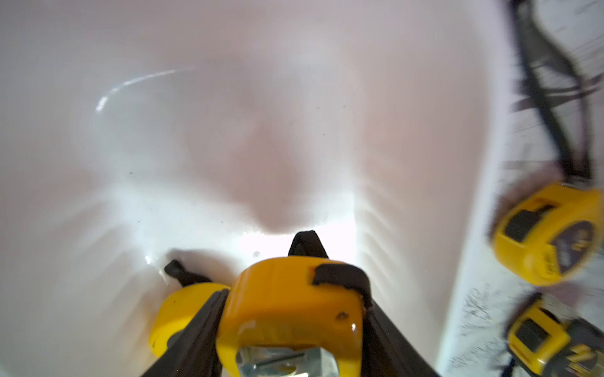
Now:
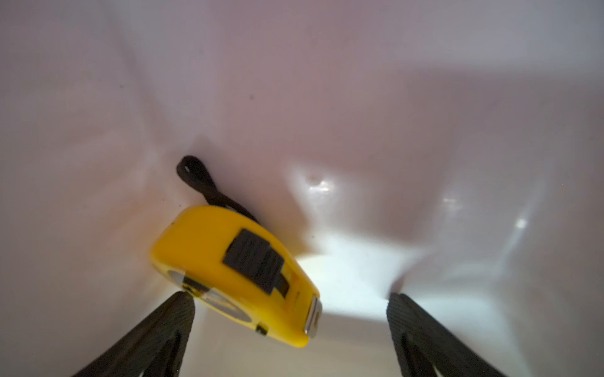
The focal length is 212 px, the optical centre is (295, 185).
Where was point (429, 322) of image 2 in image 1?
on the gripper
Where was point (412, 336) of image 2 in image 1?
on the gripper
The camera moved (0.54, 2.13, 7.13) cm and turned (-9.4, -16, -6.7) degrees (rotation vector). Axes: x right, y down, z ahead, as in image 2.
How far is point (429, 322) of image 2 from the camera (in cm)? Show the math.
Same point in image 1: it moves with the camera, so can't triangulate
Depth ≈ 7.8 cm
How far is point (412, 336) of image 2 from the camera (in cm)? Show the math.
Same point in image 1: it moves with the camera, so can't triangulate
Depth ≈ 8.2 cm
